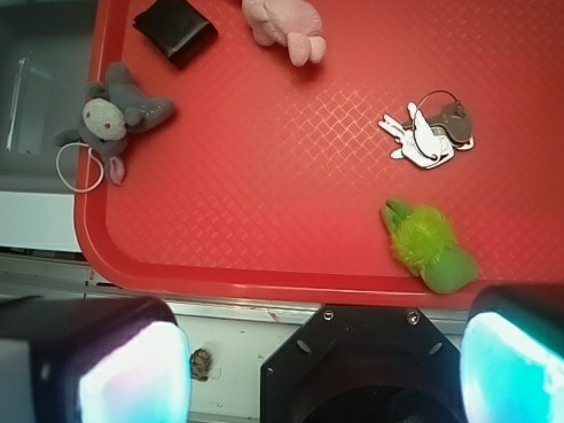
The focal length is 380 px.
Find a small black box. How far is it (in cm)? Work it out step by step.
Location: (175, 24)
Edges: (151, 4), (200, 51)
Apparent span = sqrt((200 - 151)**2 + (51 - 4)**2) = 68 px
Actual span ~ 5.5 cm
Distance = focal length * actual span / apparent span = 380 * 5.5 / 68 = 30.7 cm
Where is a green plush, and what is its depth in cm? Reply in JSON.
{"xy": [427, 244], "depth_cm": 25.6}
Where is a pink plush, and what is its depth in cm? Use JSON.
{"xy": [276, 15], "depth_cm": 27.4}
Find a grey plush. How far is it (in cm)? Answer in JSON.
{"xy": [112, 116], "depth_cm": 27.1}
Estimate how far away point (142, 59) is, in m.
0.306
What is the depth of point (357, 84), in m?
0.298
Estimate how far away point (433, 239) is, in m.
0.256
